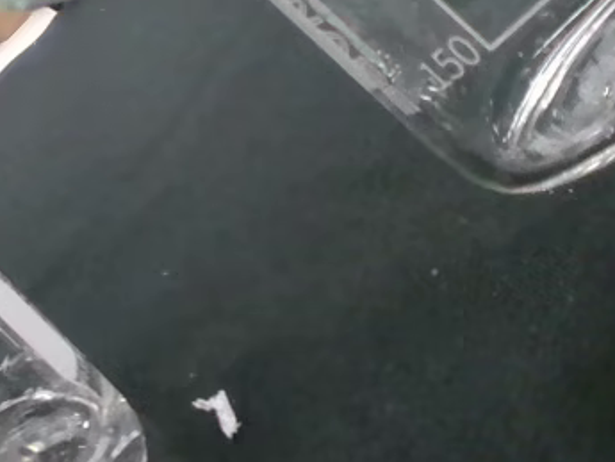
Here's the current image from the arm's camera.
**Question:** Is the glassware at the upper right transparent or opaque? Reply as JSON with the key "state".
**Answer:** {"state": "transparent"}

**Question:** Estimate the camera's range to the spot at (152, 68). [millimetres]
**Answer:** 400 millimeters

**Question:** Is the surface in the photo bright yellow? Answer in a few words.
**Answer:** No, it's dark.

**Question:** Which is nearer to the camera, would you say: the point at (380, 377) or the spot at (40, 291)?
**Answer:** the point at (380, 377)

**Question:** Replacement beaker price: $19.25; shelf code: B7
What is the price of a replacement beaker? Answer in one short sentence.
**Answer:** A replacement beaker costs $19.25.

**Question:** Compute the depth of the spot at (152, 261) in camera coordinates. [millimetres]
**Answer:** 261 millimeters

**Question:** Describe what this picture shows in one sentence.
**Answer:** Two pieces of clear glassware, partly in view at the upper right and lower left, are seen over a dark surface with a small white scrap on it.

